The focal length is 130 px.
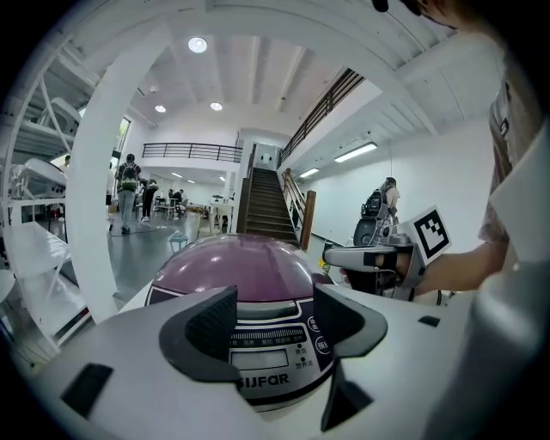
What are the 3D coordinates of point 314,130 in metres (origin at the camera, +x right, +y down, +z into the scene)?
(0.968, -2.210, 2.662)

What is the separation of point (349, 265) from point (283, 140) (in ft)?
25.874

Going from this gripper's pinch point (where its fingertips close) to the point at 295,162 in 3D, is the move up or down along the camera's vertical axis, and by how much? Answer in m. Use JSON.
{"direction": "up", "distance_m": 2.012}

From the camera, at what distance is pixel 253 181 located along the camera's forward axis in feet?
15.918

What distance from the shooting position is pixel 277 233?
304.5 centimetres

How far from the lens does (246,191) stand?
2.430 metres

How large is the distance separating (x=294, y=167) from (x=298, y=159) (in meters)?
0.811

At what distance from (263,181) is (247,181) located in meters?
2.791

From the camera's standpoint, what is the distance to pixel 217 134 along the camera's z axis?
18.491 feet

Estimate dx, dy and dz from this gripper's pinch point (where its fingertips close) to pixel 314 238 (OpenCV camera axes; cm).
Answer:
(142.2, 54.4, 445.5)

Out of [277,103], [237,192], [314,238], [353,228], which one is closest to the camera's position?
[237,192]

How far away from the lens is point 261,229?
9.946ft

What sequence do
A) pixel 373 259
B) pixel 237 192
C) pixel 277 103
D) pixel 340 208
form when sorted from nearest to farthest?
pixel 373 259, pixel 237 192, pixel 340 208, pixel 277 103

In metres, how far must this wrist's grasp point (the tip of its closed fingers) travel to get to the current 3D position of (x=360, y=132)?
3.130

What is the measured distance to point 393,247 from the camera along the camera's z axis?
142 mm

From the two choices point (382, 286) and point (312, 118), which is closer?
point (382, 286)

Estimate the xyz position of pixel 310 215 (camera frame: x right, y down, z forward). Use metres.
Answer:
(0.780, -0.146, 2.746)

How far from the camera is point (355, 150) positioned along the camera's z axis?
2236 mm

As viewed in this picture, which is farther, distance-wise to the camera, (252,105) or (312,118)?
(252,105)

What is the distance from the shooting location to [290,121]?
6059 mm

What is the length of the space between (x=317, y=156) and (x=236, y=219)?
118.18 inches

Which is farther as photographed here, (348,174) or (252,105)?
(252,105)

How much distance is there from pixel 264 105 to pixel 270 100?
486 millimetres

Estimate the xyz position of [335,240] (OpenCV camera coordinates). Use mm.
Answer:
(1802, 538, 3610)

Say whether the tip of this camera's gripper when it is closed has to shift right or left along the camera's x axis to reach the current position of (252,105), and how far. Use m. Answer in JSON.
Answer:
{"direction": "left", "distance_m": 1.200}

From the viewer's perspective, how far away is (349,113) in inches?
58.69

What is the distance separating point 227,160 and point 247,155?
14.169ft
